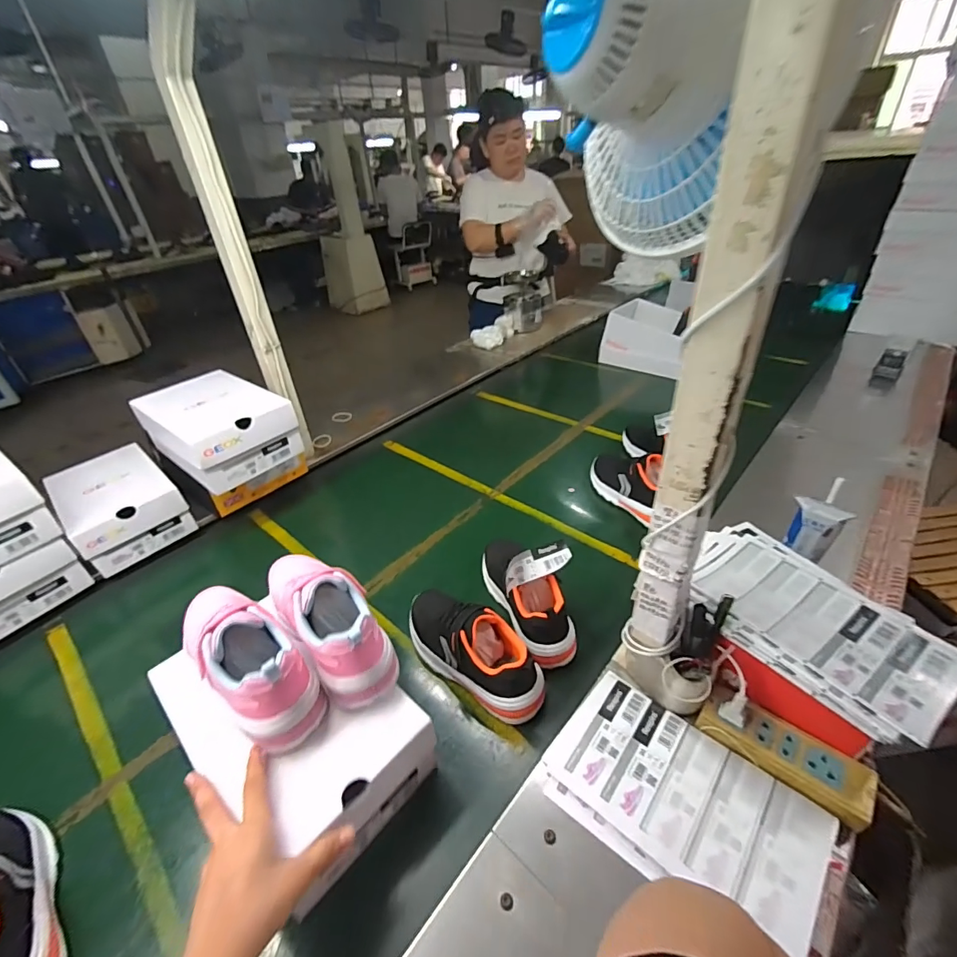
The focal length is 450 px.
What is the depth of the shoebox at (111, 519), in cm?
86.2
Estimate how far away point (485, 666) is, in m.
0.56
